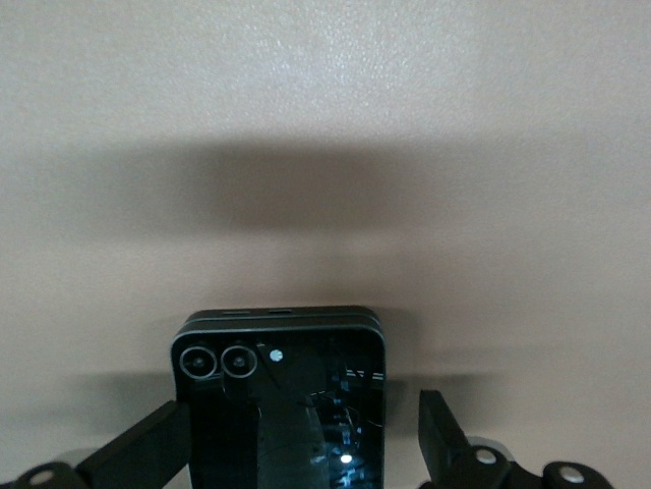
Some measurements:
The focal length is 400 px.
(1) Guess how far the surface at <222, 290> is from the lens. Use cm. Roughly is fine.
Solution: 14 centimetres
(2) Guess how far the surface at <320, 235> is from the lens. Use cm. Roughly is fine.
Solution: 13 centimetres
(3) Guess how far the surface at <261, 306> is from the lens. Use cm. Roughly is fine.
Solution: 14 centimetres
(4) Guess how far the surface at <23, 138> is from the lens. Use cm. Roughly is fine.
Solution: 12 centimetres
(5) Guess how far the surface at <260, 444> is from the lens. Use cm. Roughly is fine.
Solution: 14 centimetres
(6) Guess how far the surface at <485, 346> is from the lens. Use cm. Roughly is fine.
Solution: 15 centimetres
